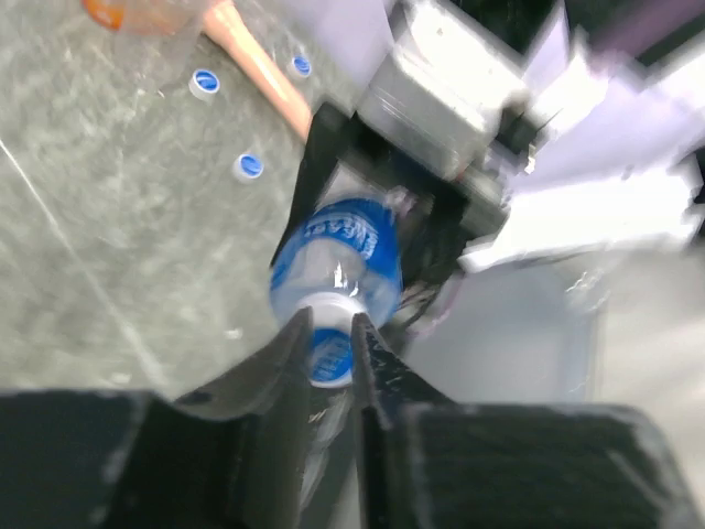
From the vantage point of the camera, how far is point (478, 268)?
453 mm

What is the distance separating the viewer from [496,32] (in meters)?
0.211

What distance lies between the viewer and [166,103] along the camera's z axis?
452 mm

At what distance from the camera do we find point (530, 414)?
1.33 inches

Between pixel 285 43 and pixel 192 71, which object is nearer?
pixel 192 71

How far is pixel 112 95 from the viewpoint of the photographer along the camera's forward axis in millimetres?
419

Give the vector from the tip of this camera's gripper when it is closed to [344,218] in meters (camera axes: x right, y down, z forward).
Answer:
(0.003, -0.040, 0.054)

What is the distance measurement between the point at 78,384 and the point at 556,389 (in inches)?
28.12

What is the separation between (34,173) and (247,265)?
0.656 ft

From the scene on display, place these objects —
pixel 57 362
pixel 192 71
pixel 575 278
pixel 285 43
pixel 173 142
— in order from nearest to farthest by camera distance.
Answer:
1. pixel 57 362
2. pixel 173 142
3. pixel 192 71
4. pixel 285 43
5. pixel 575 278

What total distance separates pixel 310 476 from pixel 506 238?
304 millimetres

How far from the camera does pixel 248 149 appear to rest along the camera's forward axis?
0.498 metres

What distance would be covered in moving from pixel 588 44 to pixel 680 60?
4.6 cm

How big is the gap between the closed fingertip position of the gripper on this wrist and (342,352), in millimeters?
13

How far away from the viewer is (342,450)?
1.496 ft

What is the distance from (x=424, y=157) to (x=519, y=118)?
3.1 centimetres

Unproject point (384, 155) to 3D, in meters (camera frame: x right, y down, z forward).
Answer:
(0.017, -0.054, 0.210)

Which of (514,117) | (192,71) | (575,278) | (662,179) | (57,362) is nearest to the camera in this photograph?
(514,117)

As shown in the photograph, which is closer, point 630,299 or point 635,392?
point 630,299

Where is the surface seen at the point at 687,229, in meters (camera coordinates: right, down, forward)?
(0.277, -0.031, 0.350)

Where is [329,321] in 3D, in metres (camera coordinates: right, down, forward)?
(-0.008, 0.019, 0.154)

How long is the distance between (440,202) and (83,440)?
19.9 centimetres

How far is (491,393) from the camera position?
635 millimetres

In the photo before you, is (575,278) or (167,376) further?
(575,278)

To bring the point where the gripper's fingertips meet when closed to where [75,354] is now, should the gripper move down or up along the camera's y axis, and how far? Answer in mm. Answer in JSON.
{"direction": "down", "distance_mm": 52}

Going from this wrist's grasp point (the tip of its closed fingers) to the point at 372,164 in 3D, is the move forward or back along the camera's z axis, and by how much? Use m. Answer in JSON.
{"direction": "forward", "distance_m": 0.078}

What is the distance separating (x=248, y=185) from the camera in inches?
19.07
